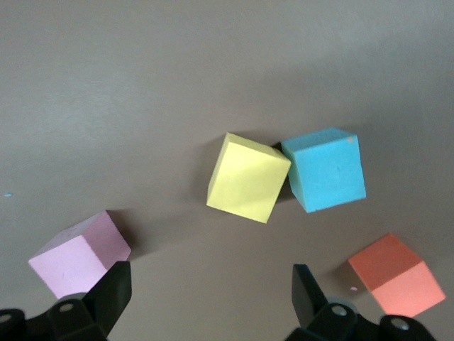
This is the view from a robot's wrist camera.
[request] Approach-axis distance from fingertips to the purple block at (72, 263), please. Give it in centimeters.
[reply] Roughly 10.0 cm.
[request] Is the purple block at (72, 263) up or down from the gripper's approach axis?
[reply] It's down in the gripper's frame.
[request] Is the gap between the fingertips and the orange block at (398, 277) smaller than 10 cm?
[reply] No
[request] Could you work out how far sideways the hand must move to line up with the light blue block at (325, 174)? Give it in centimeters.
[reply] About 9.8 cm to the right, I think.
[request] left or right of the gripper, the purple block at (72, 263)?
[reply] Left, that's it.
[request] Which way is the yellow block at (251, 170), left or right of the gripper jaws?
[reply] Pretty sure it's right.
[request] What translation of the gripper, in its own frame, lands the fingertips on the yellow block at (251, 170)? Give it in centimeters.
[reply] Shift 3.0 cm to the right, 5.8 cm up and 8.7 cm forward.
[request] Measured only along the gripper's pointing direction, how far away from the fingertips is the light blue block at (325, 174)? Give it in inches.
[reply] The light blue block at (325, 174): 3.6 in.
